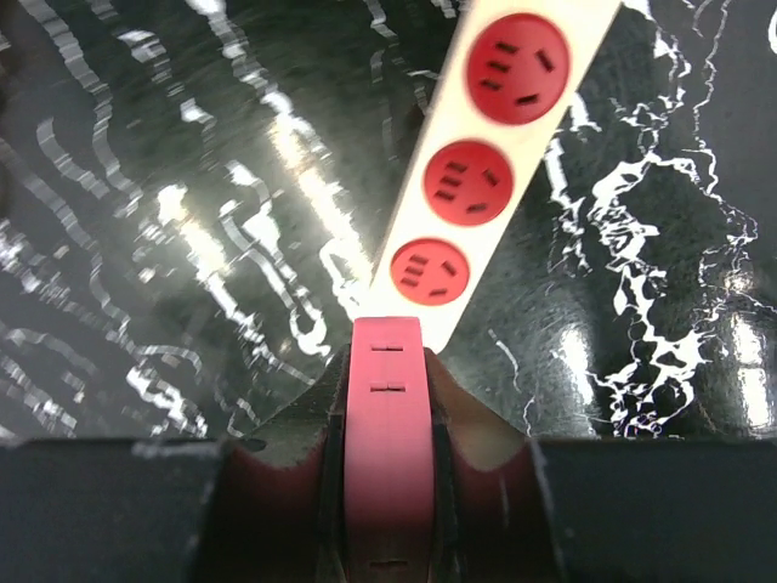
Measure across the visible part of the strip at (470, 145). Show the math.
Physical size: about 4.8 cm
Opposite edges: (424, 122), (532, 178)
Size in the image = sqrt((532 - 424)^2 + (178 - 122)^2) = 122 px
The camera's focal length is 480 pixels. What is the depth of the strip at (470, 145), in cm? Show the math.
Distance = focal length * physical size / size in the image = 480 * 4.8 / 122 = 18.9 cm
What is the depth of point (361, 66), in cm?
19.8
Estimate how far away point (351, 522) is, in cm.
8.5
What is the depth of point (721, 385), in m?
0.279
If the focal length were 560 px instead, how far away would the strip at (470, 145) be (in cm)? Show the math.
Distance = focal length * physical size / size in the image = 560 * 4.8 / 122 = 22.0 cm
